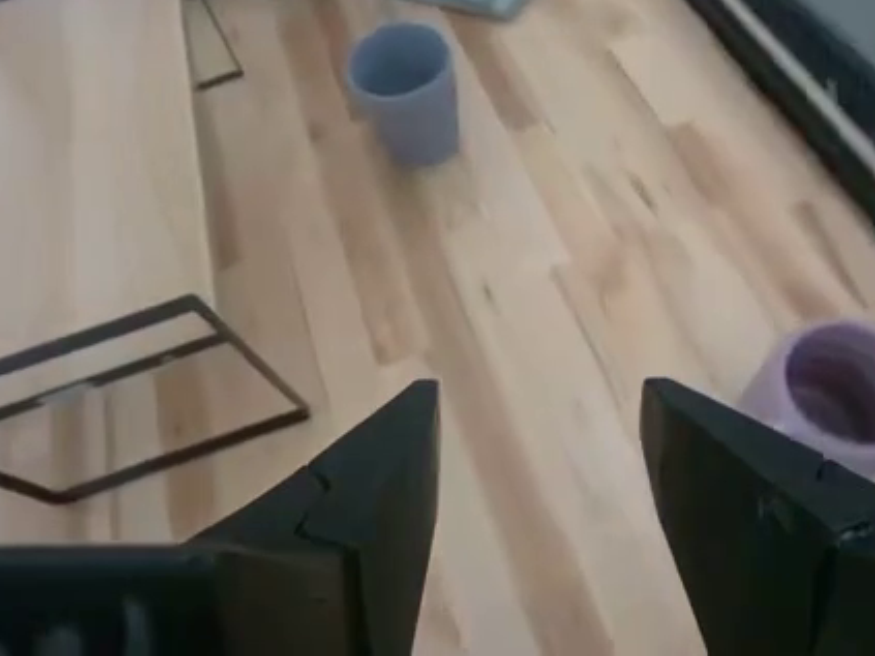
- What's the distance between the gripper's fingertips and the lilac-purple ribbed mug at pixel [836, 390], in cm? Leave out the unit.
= 37.0
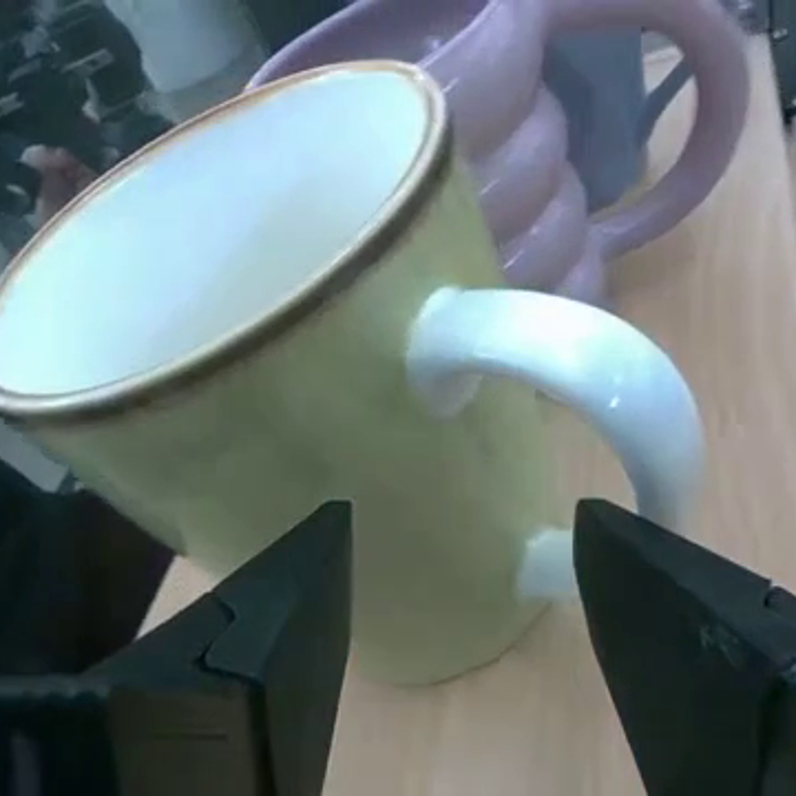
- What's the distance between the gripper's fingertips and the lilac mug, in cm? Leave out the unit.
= 12.7
